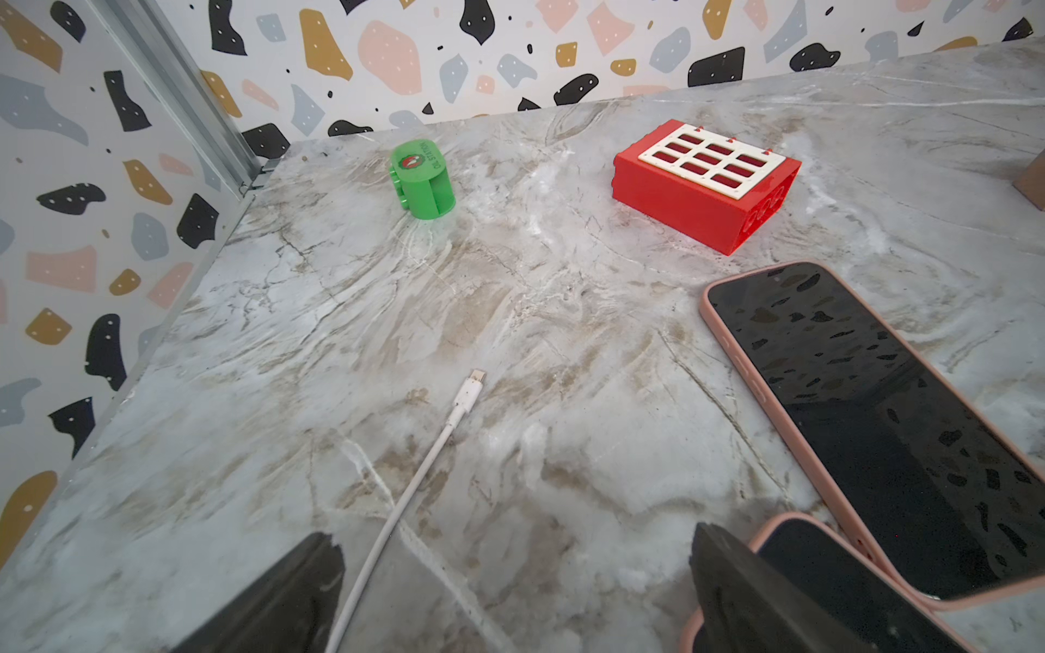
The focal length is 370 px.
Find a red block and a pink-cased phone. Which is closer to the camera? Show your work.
Red block: pixel (683, 196), depth ≈ 23.4 cm
Pink-cased phone: pixel (858, 534), depth ≈ 13.6 cm
Depths: 13.6 < 23.4
Closer: pink-cased phone
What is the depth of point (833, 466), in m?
0.15
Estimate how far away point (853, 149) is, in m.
0.28
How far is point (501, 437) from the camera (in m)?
0.18
